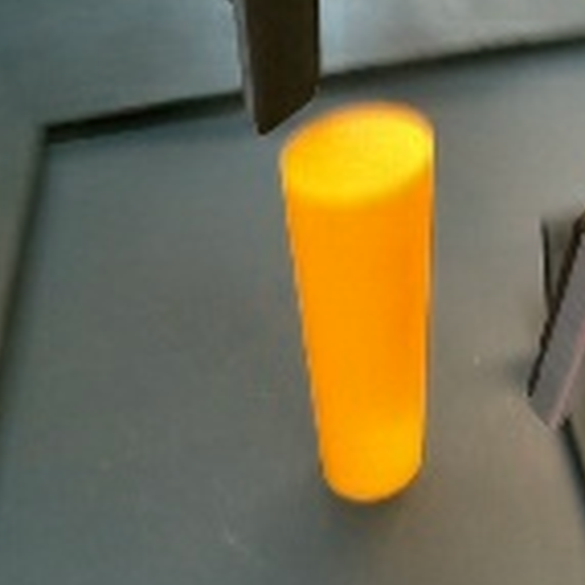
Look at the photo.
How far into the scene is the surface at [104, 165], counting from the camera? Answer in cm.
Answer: Approx. 32.0 centimeters.
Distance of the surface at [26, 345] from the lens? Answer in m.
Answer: Approx. 0.267 meters.
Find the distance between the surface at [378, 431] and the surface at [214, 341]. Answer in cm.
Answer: Approx. 9.0 centimeters.
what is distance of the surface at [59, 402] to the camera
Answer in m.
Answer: Approx. 0.250 meters.
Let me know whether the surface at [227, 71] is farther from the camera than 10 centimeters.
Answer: Yes.
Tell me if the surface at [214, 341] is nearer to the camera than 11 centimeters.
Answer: No.
